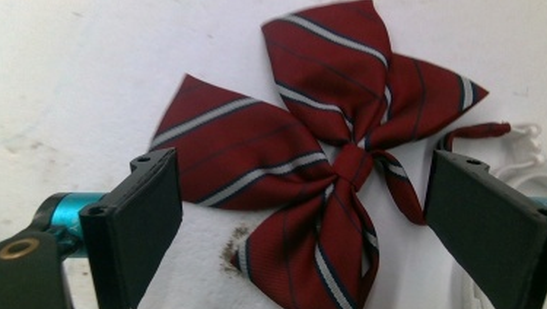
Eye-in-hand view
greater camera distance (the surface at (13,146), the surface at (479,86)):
the surface at (13,146)
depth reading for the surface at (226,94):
15.8 centimetres
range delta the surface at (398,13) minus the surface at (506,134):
2.3 centimetres
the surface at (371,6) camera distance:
16.5 centimetres
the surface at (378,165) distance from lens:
14.8 centimetres
